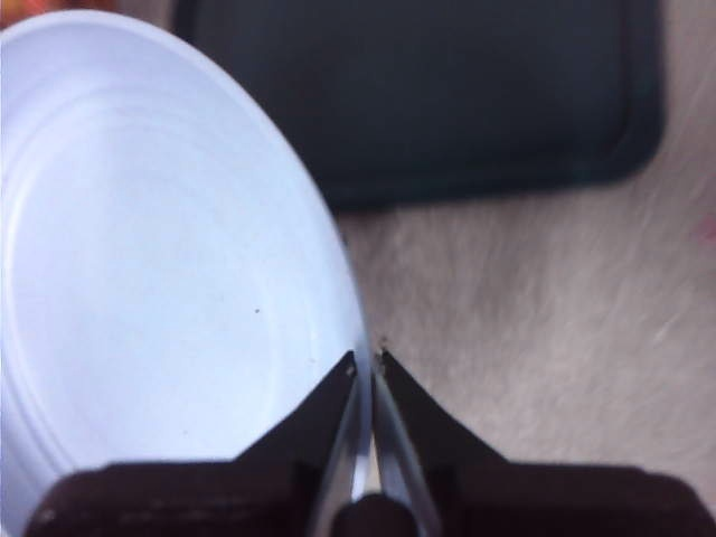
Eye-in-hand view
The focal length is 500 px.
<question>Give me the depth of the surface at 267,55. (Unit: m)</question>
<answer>0.294</answer>
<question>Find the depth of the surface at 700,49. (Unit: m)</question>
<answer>0.199</answer>
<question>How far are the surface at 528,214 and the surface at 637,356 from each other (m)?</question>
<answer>0.073</answer>
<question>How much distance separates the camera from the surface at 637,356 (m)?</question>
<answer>0.202</answer>
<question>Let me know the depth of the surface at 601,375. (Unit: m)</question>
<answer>0.207</answer>
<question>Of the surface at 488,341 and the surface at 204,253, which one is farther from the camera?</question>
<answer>surface at 488,341</answer>
